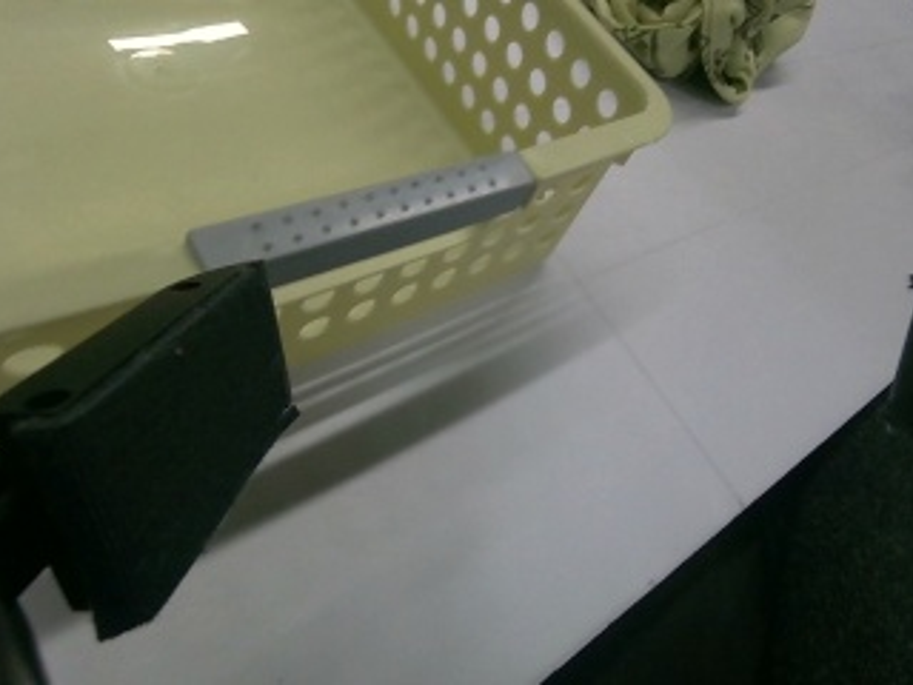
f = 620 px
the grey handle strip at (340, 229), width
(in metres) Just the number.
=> 0.013
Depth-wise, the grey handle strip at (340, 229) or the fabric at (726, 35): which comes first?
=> grey handle strip
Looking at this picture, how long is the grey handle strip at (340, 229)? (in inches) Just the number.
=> 2.9
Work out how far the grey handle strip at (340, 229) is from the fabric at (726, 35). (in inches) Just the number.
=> 10.7
